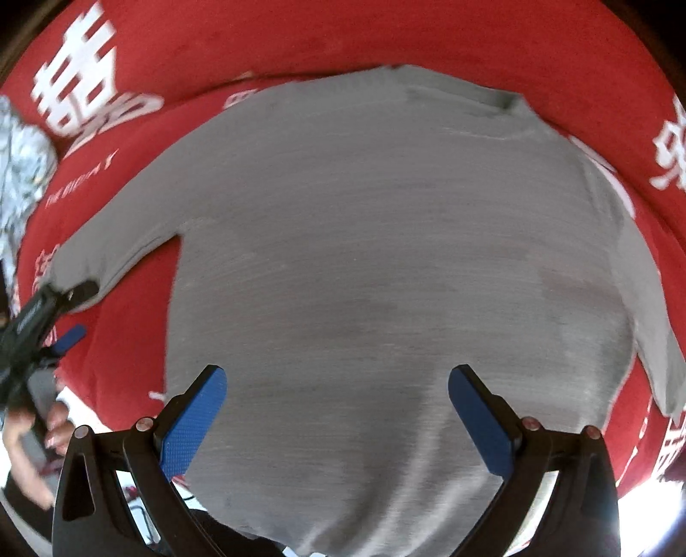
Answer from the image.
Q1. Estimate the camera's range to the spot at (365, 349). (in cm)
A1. 15.8 centimetres

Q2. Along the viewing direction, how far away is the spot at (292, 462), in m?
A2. 0.143 metres

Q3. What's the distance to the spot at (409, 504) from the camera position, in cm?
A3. 12.1 centimetres

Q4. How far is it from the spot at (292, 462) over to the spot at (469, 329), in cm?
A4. 14.2 centimetres

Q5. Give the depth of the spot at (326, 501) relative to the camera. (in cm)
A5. 13.4 centimetres

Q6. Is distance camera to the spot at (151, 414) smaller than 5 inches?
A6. No

